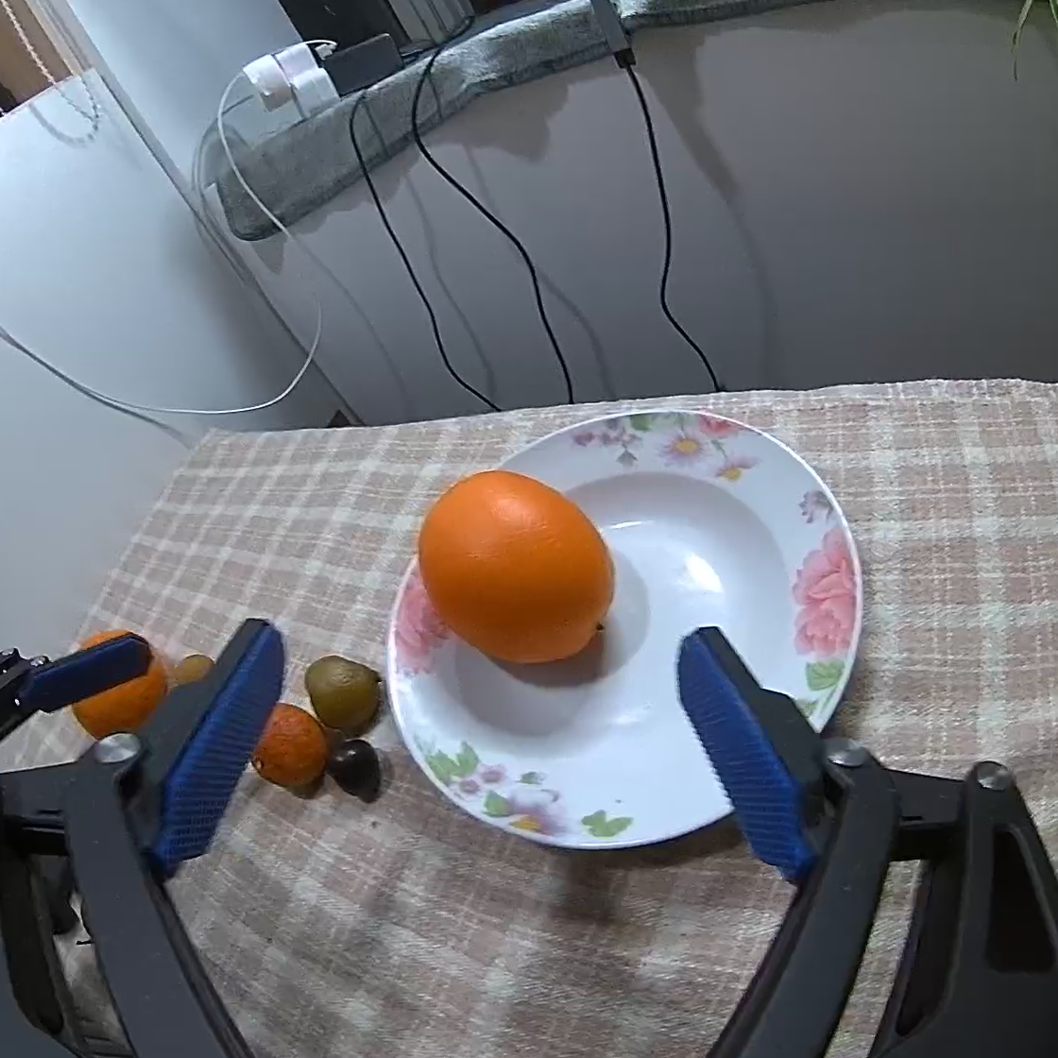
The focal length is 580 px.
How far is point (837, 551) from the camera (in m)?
0.17
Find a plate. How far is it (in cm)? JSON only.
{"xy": [832, 598], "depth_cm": 16.0}
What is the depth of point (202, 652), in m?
0.32
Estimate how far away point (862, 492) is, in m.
0.21
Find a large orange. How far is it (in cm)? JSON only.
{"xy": [518, 581], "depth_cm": 18.8}
